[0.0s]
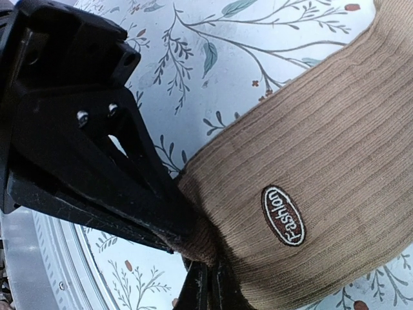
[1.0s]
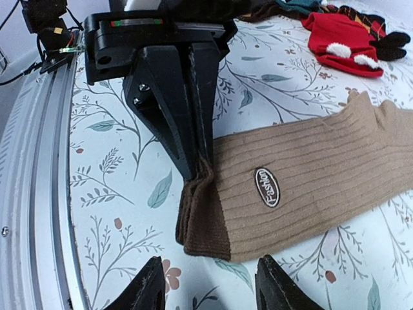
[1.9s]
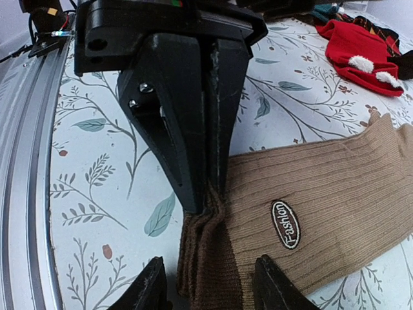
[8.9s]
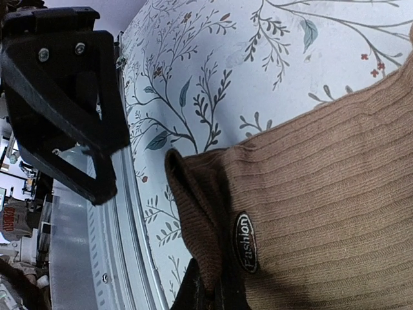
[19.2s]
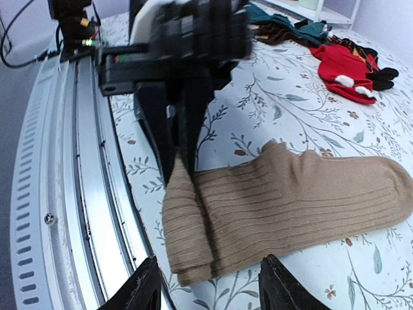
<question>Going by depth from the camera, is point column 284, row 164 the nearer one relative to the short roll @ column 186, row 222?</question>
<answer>No.</answer>
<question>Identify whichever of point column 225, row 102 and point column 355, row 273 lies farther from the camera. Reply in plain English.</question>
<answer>My answer is point column 225, row 102.</answer>
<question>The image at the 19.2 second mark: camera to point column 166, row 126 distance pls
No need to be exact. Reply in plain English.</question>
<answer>The depth is 136 mm.</answer>
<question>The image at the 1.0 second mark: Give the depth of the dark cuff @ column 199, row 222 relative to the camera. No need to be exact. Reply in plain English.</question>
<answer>Around 112 mm.</answer>
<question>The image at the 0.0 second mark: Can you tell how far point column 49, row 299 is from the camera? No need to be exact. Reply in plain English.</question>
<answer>About 190 mm.</answer>
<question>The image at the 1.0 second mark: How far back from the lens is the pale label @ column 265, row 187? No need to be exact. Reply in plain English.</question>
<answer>The pale label @ column 265, row 187 sits about 132 mm away.</answer>
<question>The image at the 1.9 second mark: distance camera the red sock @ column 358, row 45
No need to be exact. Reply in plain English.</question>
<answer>It's about 202 mm away.</answer>
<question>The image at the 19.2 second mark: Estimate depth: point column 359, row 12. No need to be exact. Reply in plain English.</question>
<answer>The camera is 479 mm from point column 359, row 12.</answer>
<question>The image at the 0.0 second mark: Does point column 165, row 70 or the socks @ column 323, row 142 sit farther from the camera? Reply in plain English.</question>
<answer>The more distant is point column 165, row 70.</answer>
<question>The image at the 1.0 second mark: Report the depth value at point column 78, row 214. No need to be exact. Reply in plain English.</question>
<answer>That's 141 mm.</answer>
